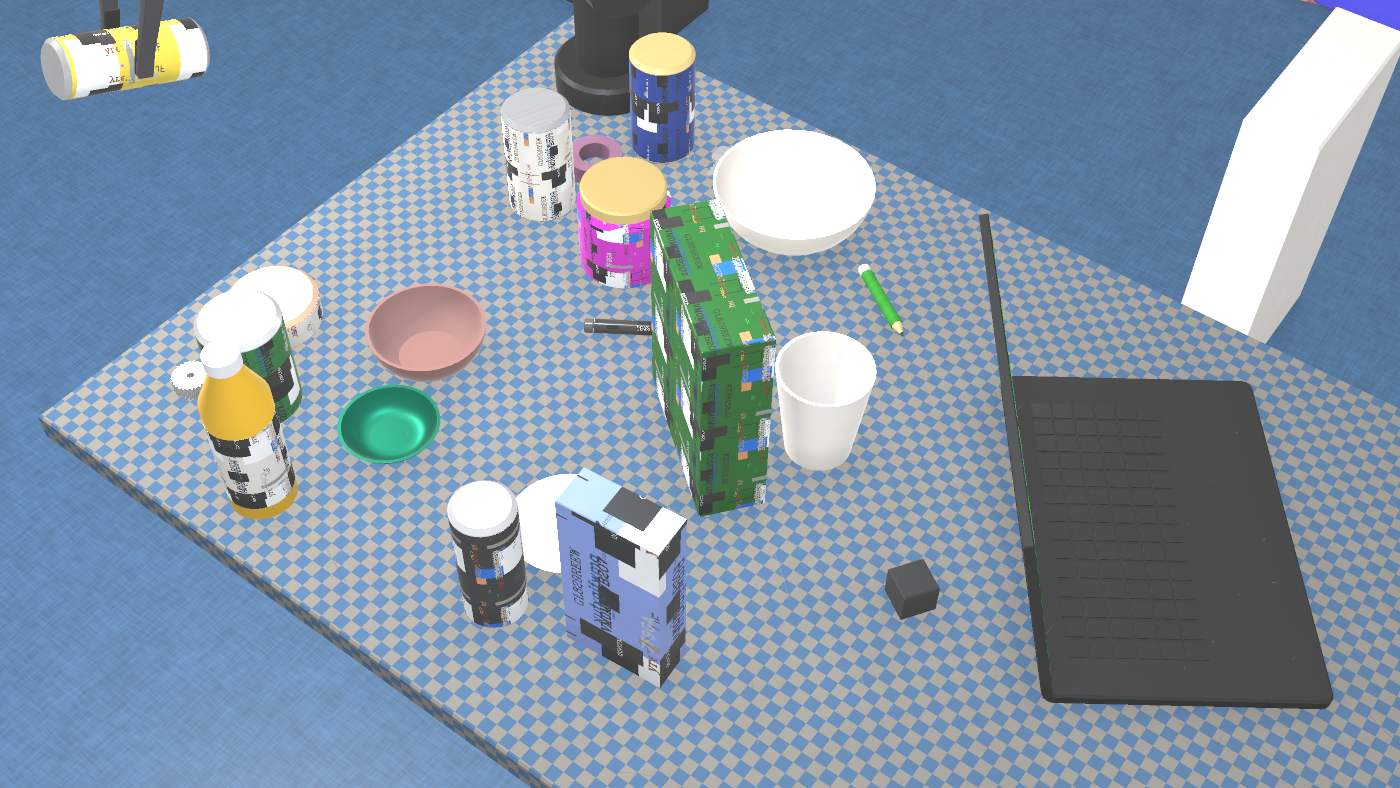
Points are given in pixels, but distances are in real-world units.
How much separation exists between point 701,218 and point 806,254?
0.879ft

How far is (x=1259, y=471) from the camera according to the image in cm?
141.8

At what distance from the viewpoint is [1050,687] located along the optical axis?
126.0 centimetres

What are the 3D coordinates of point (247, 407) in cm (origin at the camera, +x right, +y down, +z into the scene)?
(-35.7, 1.1, 129.1)

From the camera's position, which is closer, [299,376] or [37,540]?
[299,376]

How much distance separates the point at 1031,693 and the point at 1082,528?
163 mm

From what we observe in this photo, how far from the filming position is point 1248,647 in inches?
51.24

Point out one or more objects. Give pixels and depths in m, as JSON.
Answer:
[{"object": "bottle", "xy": [245, 434], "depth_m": 1.304}, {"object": "block", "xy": [912, 589], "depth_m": 1.310}]

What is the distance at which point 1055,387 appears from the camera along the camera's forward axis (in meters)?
1.478

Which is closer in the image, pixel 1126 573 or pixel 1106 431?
pixel 1126 573

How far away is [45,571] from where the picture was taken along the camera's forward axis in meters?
2.480

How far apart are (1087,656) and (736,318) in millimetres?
386

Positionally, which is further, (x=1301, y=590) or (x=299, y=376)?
(x=299, y=376)

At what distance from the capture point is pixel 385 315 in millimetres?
1503

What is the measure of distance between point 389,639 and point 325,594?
0.072 m

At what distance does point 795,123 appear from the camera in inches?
68.17

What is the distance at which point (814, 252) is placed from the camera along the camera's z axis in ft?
5.145

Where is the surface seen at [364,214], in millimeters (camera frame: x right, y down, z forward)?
(-335, -179, 1632)
